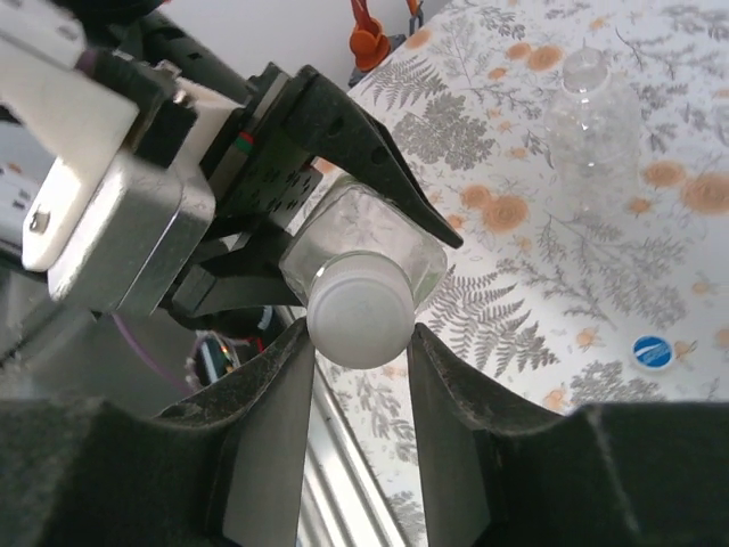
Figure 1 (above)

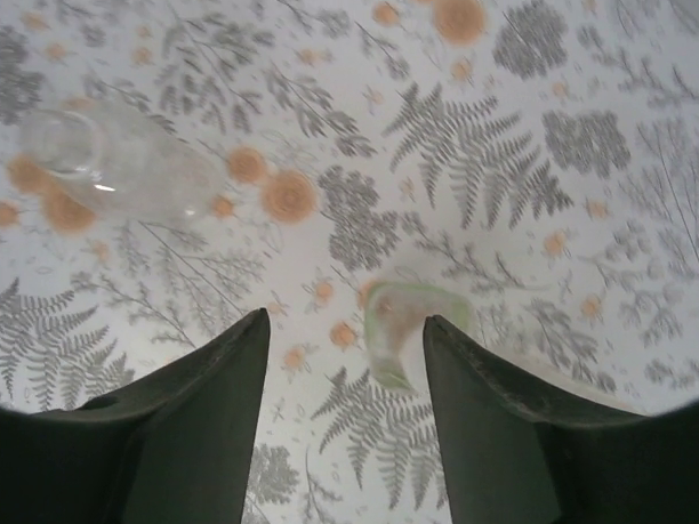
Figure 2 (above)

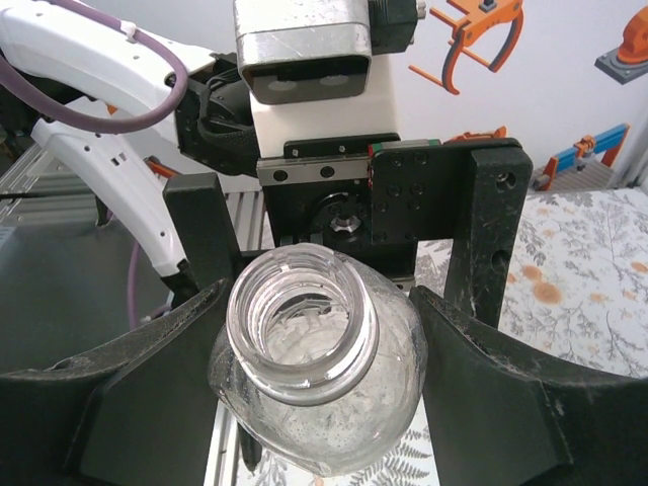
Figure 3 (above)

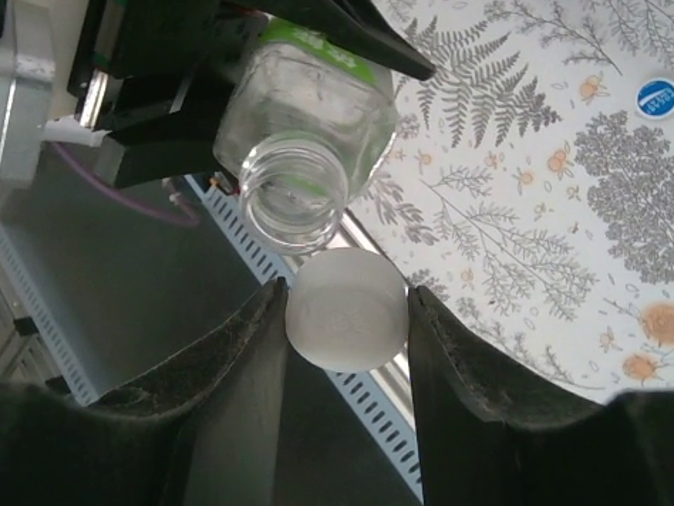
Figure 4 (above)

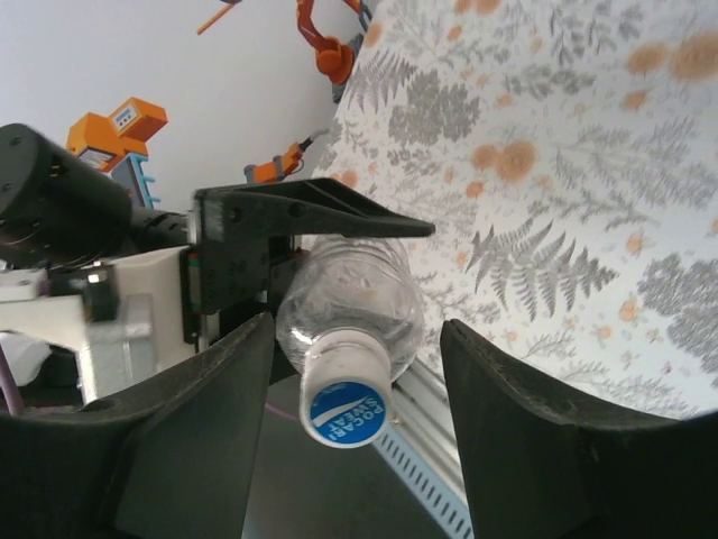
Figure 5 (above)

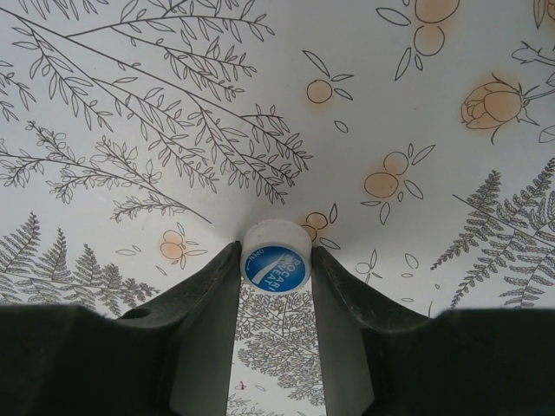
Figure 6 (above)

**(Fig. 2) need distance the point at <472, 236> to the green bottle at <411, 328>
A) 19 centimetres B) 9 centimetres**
B

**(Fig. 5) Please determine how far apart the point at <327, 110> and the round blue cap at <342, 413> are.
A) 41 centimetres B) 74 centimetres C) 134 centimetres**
B

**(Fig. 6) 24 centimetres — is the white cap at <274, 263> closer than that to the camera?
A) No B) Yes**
B

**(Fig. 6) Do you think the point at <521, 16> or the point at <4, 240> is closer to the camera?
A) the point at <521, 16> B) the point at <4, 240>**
A

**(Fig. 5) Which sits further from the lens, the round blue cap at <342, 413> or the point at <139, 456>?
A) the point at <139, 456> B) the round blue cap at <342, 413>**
B

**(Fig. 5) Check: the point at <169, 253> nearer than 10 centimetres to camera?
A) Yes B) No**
B

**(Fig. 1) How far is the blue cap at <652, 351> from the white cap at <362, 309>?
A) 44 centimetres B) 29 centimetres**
B

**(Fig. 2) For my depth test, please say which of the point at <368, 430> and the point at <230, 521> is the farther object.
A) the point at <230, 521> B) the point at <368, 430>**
B

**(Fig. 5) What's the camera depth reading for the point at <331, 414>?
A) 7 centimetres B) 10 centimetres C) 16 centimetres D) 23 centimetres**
C

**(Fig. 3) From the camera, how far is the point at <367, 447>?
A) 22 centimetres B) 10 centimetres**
B

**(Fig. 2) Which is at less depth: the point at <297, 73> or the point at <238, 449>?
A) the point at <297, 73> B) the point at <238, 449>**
B

